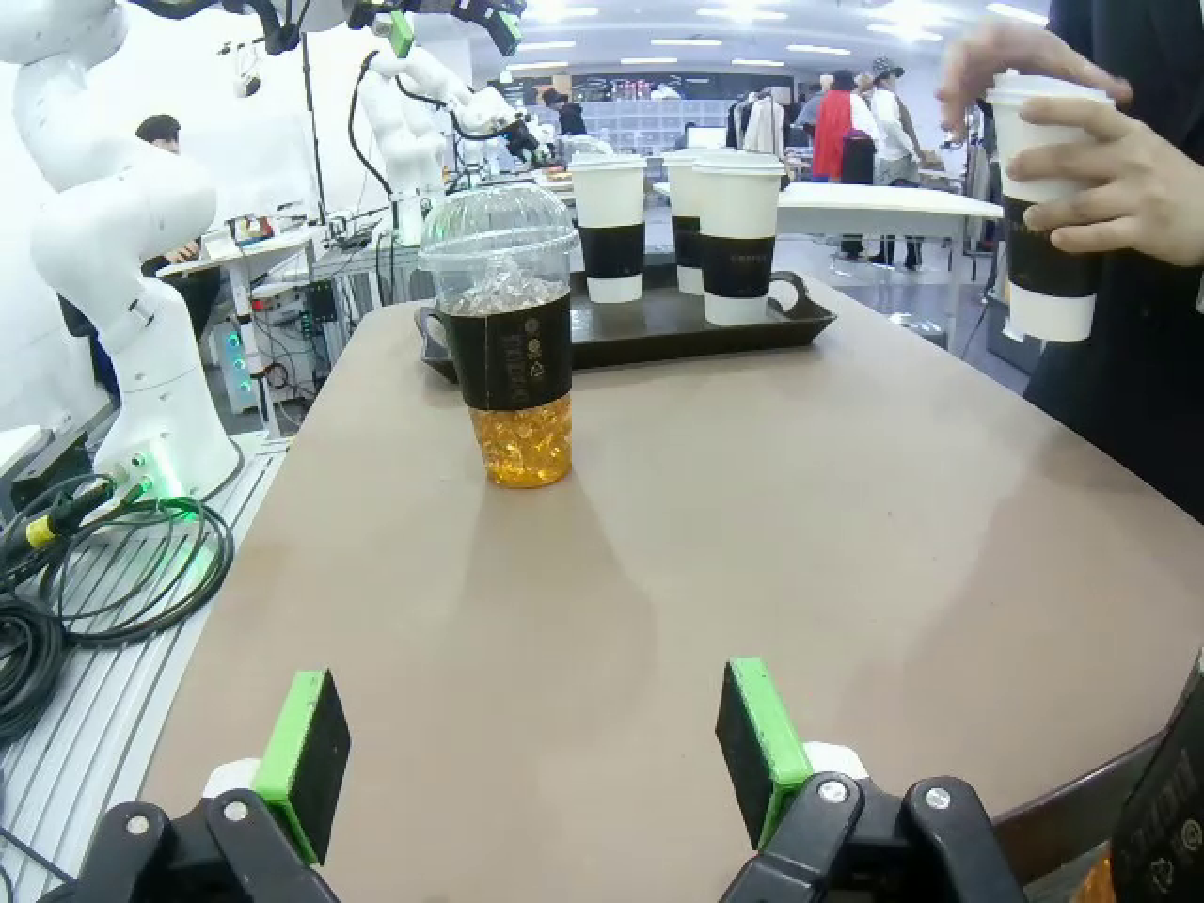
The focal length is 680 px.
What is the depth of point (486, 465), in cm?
42.1
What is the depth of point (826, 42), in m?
5.136
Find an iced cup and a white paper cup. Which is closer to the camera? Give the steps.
Iced cup: pixel (499, 245), depth ~ 34.9 cm
White paper cup: pixel (738, 183), depth ~ 57.7 cm
Comparison: 34.9 < 57.7
Closer: iced cup
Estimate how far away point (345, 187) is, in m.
2.323
